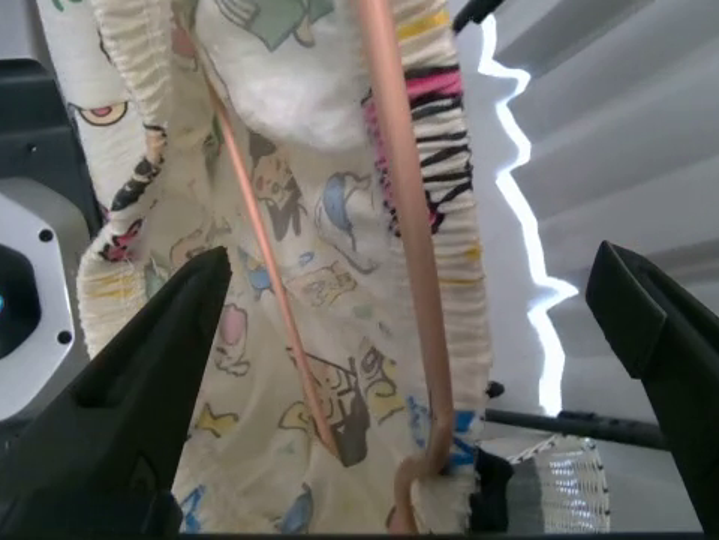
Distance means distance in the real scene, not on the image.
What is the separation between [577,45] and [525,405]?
0.873 meters

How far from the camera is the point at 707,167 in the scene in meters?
0.834

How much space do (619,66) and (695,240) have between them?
15.02 inches

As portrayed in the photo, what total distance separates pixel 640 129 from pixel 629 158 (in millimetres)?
58

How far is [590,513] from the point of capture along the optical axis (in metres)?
0.797

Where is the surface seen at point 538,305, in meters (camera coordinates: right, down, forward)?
(0.462, 0.091, 1.235)

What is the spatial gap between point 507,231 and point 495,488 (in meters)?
0.767

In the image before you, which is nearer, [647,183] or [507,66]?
[647,183]

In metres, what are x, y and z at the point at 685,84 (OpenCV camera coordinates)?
(0.587, -0.334, 0.845)

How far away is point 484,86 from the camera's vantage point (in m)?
1.303

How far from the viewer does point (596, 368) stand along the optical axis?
1093mm

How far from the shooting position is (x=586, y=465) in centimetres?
80.9

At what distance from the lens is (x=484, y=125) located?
131.0 centimetres

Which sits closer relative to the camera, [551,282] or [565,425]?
[565,425]

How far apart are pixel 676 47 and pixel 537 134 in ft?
1.151

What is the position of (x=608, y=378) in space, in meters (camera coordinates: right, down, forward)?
(0.559, 0.244, 1.063)

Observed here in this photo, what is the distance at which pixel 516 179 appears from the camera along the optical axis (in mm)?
1235

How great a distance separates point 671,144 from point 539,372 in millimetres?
624

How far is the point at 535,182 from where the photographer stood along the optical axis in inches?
46.32

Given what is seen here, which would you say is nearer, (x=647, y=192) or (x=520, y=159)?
(x=647, y=192)

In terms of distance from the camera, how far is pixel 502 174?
4.164ft
